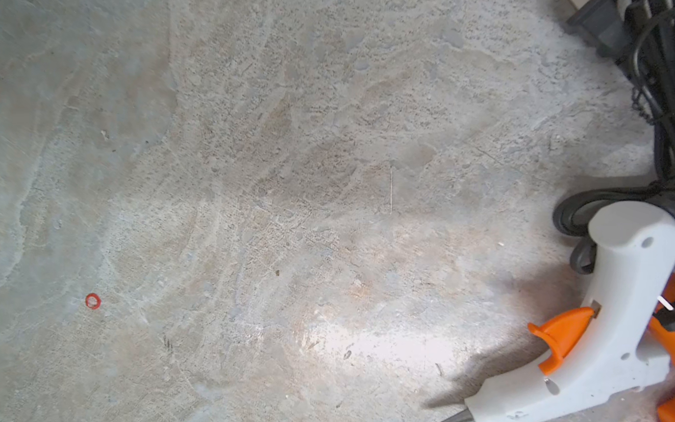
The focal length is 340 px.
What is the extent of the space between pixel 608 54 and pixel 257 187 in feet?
0.56

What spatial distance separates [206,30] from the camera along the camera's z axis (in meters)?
0.17

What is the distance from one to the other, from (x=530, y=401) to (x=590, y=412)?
2.39 inches

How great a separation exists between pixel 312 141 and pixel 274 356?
0.12 meters

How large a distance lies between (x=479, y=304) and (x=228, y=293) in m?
0.14

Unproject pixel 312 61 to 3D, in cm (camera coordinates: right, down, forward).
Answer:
(-1.3, -6.7, 17.7)

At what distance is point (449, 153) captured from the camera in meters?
0.18

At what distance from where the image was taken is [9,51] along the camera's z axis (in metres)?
0.17

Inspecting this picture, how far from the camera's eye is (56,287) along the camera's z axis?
187mm

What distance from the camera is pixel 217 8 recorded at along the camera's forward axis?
174 millimetres

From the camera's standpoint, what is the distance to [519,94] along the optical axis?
0.18m

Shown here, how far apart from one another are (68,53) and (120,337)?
0.14 meters

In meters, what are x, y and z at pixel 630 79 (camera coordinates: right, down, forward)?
(0.125, -0.051, 0.158)

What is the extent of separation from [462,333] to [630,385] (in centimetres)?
8.6

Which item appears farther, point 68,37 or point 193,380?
point 193,380

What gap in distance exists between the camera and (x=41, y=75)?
17.6 cm

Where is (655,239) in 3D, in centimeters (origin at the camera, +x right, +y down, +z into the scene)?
(12.8, 1.2, 14.3)

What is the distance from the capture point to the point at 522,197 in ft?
0.61

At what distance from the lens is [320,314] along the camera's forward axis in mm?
191
